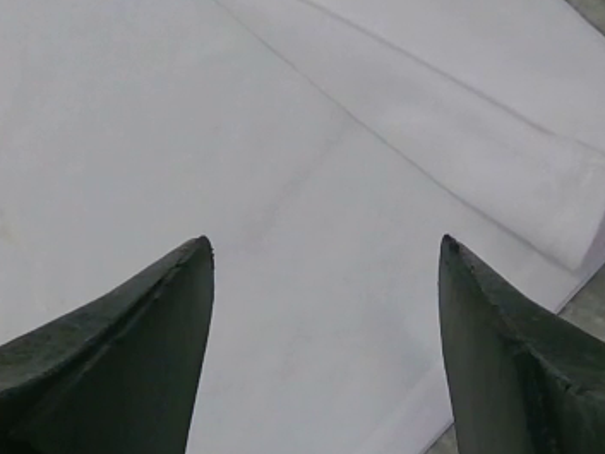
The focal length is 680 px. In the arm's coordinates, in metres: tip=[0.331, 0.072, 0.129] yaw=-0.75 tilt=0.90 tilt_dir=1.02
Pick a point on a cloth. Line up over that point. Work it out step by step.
Cloth: pixel (117, 12)
Where the gripper would land: (407, 219)
Offset right in the image ≈ -0.126 m
Offset up in the image ≈ 0.087 m
Image right, in the arm's axes = (cos(yaw), sin(yaw)) = (cos(-0.75), sin(-0.75)) = (0.732, -0.682)
Image up, in the arm's axes = (-sin(yaw), cos(yaw)) = (0.682, 0.732)
Move = offset right × image right + offset up × image up = -0.126 × (0.732, -0.682) + 0.087 × (0.682, 0.732) = (-0.033, 0.150) m
Target = tip + move = (0.331, 0.072) + (-0.033, 0.150) = (0.298, 0.222) m
Distance to move = √((-0.033)² + 0.150²) = 0.154 m
Lined up before the move (within 0.02 m)? 0.154 ≥ 0.02, so no
